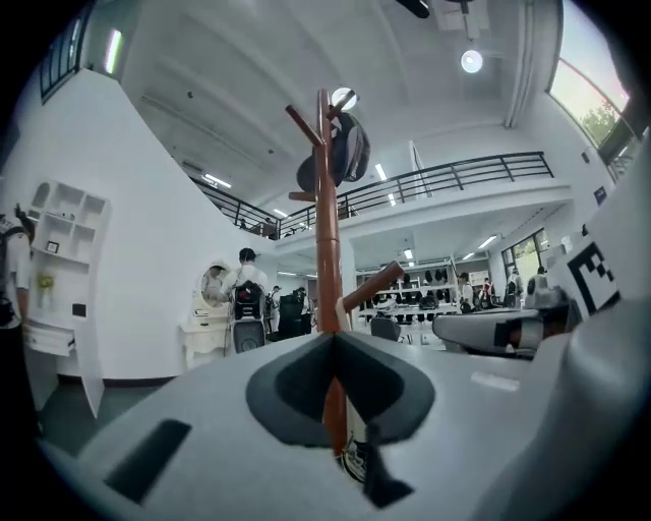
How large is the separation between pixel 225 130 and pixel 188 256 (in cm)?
422.3

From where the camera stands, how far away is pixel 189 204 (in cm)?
155.1

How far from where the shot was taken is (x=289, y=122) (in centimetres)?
336.2

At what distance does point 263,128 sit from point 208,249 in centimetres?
391.5

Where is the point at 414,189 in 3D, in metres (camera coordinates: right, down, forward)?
(2.012, -1.614, 3.133)

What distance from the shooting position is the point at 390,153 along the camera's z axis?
13.091 ft

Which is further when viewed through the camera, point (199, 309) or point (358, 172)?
point (199, 309)

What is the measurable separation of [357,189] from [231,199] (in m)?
3.39

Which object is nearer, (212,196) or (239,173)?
(212,196)

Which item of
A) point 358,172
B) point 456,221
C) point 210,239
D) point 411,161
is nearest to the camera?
point 358,172

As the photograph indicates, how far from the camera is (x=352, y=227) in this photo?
338.9cm

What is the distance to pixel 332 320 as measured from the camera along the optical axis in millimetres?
174

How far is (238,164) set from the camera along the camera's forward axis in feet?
14.13

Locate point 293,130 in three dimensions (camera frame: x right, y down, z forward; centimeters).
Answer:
(-99.6, -369.0, 360.6)

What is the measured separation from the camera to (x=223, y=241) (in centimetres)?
202.5

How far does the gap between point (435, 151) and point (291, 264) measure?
18.805 feet

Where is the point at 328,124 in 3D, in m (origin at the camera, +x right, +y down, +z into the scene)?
(0.000, -0.287, 0.267)

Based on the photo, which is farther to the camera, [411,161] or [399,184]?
[411,161]

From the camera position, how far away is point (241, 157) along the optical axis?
4094 mm

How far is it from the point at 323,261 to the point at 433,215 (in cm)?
332.4

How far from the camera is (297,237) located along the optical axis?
13.330ft

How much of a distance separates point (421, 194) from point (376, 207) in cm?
110.4

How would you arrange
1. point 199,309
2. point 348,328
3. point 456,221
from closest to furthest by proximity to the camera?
point 348,328 < point 199,309 < point 456,221
